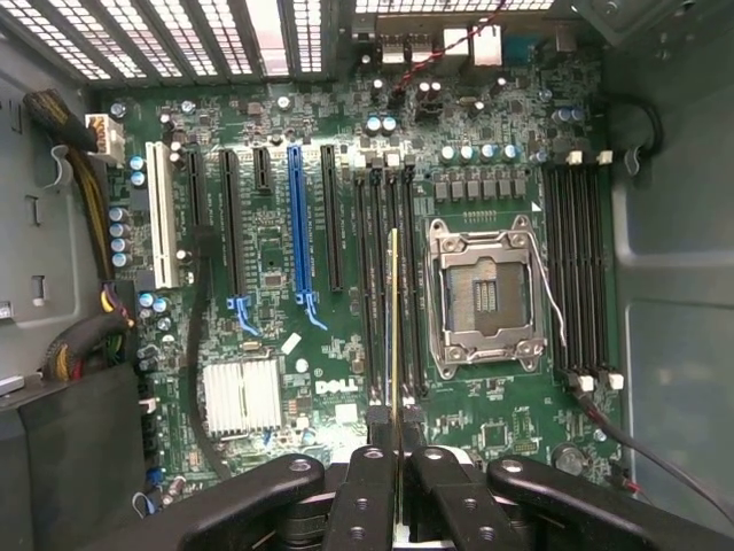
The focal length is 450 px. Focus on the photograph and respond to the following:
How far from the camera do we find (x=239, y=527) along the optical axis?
0.279 feet

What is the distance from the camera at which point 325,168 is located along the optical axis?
0.924 ft

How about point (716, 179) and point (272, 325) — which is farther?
point (272, 325)

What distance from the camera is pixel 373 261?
28.6cm

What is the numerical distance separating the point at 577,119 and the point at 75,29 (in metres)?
0.29

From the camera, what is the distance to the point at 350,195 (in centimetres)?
28.6

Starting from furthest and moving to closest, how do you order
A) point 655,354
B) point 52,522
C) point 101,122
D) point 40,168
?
point 655,354 > point 101,122 > point 40,168 > point 52,522

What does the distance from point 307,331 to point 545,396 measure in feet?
0.54

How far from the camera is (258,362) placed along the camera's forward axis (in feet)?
0.92

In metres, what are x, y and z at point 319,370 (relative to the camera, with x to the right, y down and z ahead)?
(-0.029, 0.056, 0.287)

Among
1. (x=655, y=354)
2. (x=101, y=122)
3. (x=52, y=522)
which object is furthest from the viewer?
(x=655, y=354)

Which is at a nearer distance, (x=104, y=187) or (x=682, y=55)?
(x=682, y=55)

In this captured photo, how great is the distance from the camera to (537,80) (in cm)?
29.7

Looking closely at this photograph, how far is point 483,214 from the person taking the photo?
0.963ft

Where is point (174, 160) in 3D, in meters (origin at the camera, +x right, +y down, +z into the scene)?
(-0.113, -0.072, 0.266)

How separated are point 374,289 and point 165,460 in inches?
6.65

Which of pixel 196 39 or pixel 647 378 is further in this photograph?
pixel 647 378

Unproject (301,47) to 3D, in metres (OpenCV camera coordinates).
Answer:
(-0.035, -0.126, 0.242)

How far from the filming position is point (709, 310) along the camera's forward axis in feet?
0.76

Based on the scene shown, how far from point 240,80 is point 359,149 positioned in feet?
0.28

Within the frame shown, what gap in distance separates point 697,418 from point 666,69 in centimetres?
19.4

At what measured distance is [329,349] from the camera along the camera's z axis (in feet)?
0.94

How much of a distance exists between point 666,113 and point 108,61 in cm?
31.1
